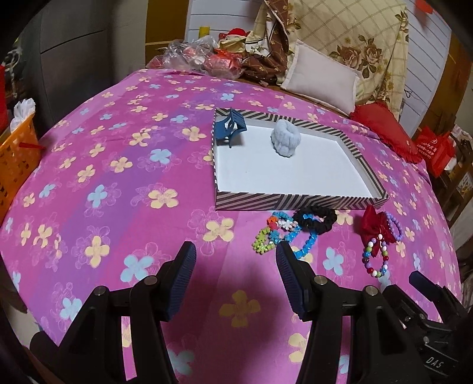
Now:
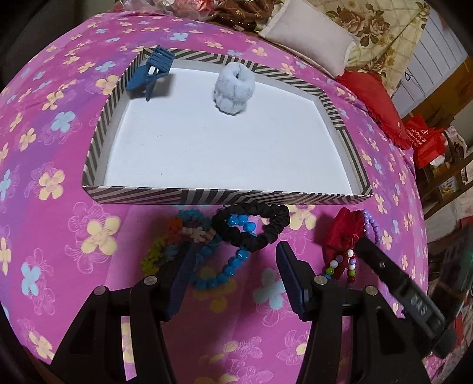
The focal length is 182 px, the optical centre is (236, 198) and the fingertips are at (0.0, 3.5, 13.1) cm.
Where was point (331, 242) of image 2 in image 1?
[366, 227]
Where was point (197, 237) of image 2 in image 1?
[288, 225]
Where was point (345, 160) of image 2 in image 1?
[365, 179]
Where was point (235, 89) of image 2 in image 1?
[290, 139]
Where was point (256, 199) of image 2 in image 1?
[317, 202]
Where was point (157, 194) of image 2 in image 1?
[265, 199]
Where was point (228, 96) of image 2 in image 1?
[285, 145]
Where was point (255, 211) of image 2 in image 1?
[317, 210]
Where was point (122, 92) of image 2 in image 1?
[214, 140]
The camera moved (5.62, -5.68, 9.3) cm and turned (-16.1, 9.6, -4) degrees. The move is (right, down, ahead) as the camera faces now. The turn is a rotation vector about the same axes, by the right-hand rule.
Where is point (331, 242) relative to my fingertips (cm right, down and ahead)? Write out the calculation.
Match in image 1: (366, 227)
Lens distortion: too large to triangulate
Estimated depth ≈ 16.1 cm
Right of the camera ≈ 9.5 cm
Down from the camera ≈ 4.5 cm
Offset = (right, down, depth) - fingertips = (9.5, 4.5, 16.1) - (0.0, 3.5, 13.1) = (9.5, 1.0, 3.0) cm
Between the fingers? no
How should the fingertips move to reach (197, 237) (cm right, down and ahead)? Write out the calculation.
Match in image 1: (288, 225)
Lens distortion: small
With the camera's turn undone = (288, 225) rotated by (16.1, -9.6, 4) degrees = (256, 176)
Disparity in y = 176 - 237 = -61 px
Pixels from centre = 176 - 198 = -22 px
Depth = (focal length × move down - pixels from centre × move ahead) / disparity = (182 × (-5.68) - (-22) × 9.3) / (-61) = (-1033.76 - (-204.6)) / (-61) = -829.16 / (-61) = 13.6 cm
Right of the camera ≈ -3.0 cm
Down from the camera ≈ 3.0 cm
Offset = (right, down, depth) - fingertips = (-3.0, 3.0, 13.6) - (0.0, 3.5, 13.1) = (-3.0, -0.5, 0.5) cm
Between the fingers? maybe
